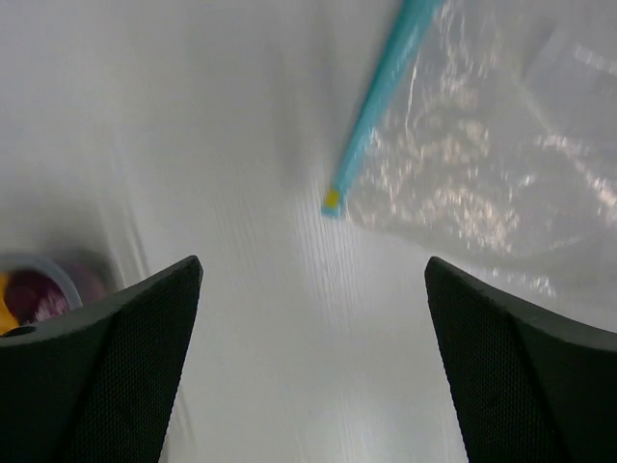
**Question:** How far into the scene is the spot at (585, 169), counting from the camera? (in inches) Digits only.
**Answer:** 11.6

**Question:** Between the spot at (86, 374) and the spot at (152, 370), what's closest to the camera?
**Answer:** spot at (86, 374)

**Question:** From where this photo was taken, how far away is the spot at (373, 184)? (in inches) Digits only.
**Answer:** 12.6

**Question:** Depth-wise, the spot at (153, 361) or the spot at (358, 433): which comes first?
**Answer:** spot at (153, 361)

